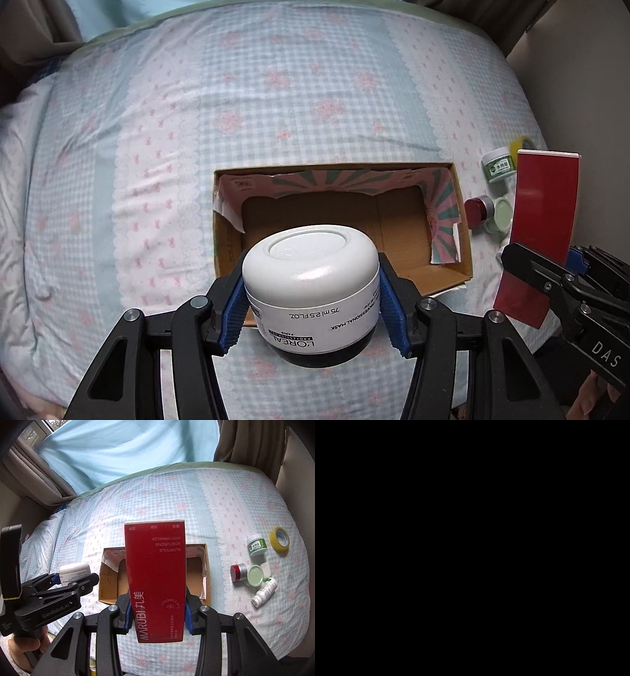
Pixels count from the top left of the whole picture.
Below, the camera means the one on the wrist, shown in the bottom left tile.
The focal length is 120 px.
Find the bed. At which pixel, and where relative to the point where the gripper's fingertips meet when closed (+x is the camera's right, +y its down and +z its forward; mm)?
(197, 498), offset (161, -266, 313)

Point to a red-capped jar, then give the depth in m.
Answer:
(238, 572), 0.290 m

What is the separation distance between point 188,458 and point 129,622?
39.93 inches

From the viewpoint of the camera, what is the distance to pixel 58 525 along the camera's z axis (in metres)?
0.668

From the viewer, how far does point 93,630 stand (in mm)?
62

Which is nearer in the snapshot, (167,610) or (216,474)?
(167,610)

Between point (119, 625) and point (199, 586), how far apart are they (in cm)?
32.6

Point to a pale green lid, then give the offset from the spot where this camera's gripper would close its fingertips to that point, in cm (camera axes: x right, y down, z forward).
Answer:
(255, 578), offset (29.6, 3.6, 14.5)

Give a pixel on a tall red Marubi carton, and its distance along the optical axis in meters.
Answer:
(156, 577), 0.079 meters

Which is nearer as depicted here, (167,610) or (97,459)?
(167,610)

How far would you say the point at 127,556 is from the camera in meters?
0.077

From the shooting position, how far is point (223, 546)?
1.201 feet

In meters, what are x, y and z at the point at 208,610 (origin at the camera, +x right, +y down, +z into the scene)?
(0.035, 0.038, 0.071)

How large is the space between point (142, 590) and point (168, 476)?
614 mm

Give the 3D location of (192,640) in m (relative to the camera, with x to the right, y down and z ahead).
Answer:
(0.109, 0.267, 0.300)

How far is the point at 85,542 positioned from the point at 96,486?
0.717 meters

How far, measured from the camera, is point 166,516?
451 mm

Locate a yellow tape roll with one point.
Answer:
[280,539]

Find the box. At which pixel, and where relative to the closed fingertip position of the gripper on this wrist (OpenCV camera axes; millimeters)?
(207,570), offset (118, -1, 140)

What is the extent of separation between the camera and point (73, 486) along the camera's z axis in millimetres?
840

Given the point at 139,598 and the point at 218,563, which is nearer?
the point at 139,598

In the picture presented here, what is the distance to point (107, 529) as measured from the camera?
0.519 m

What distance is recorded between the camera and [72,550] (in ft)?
1.835
